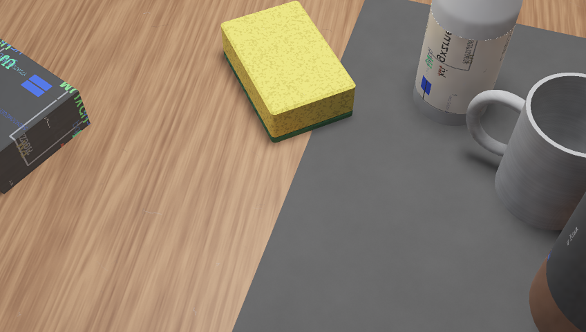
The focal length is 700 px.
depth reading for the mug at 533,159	19 inches
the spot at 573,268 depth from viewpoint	16 inches
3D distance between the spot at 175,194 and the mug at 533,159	10 inches
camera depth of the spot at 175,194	21 inches
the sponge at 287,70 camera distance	22 inches
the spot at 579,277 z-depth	16 inches
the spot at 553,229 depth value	20 inches
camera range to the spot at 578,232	16 inches
